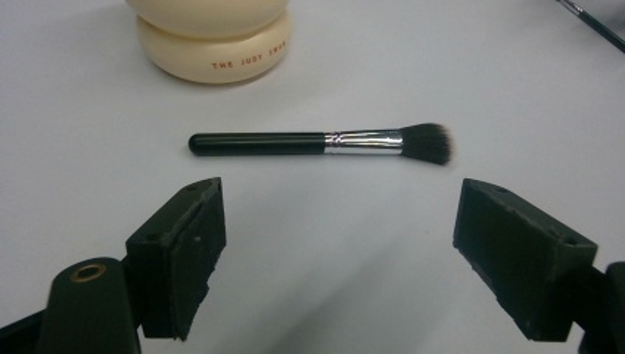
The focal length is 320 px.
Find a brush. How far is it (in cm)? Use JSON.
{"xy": [419, 142], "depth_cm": 18.8}
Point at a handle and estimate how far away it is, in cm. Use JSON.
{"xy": [221, 143], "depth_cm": 17.5}
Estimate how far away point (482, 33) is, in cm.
28.7
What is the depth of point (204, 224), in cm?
8.1
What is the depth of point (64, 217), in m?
0.150
